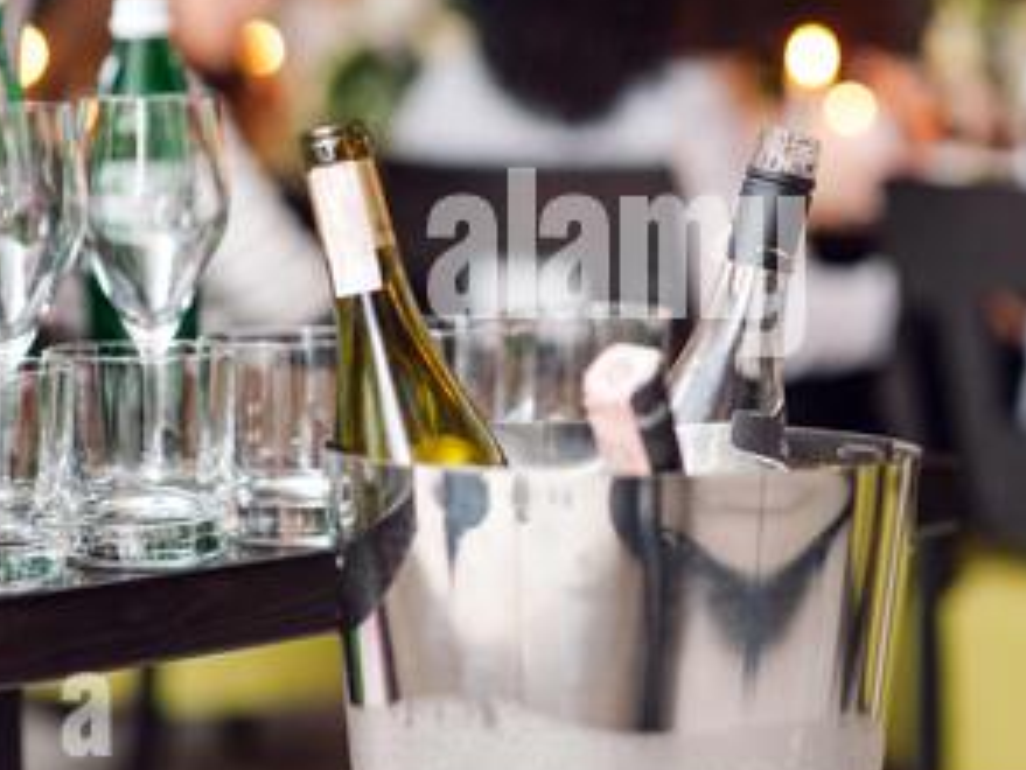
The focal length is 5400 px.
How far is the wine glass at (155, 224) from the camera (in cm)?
213.7
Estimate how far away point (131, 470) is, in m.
1.99
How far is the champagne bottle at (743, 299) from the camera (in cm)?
192.4
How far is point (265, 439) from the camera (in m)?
2.05
